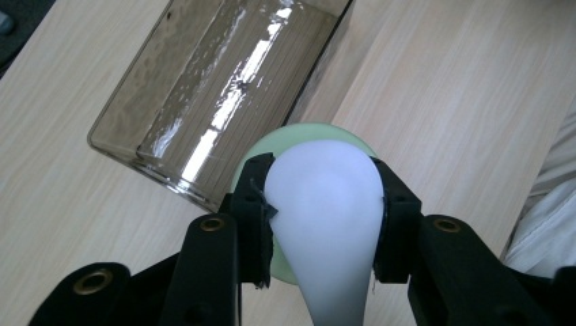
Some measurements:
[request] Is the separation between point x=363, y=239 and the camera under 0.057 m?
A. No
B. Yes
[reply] A
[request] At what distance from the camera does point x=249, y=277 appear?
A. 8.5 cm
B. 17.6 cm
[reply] A
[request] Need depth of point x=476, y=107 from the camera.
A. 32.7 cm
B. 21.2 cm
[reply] A
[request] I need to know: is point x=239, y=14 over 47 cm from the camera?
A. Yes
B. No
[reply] B
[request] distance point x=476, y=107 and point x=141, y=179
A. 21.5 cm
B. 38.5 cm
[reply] B
